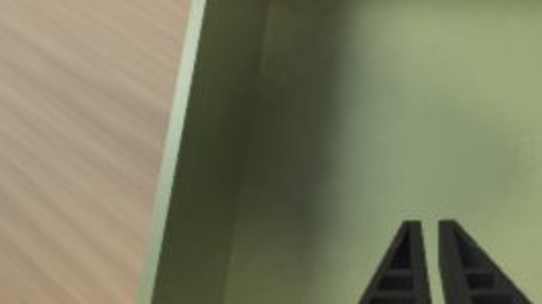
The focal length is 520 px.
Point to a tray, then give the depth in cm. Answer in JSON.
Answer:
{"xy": [512, 125], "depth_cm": 18.4}

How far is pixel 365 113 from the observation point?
212mm

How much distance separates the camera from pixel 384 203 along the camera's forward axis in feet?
0.673

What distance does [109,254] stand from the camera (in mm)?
267

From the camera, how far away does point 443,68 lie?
0.649 feet

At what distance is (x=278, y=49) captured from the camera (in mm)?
233

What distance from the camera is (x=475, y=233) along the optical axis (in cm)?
18.8
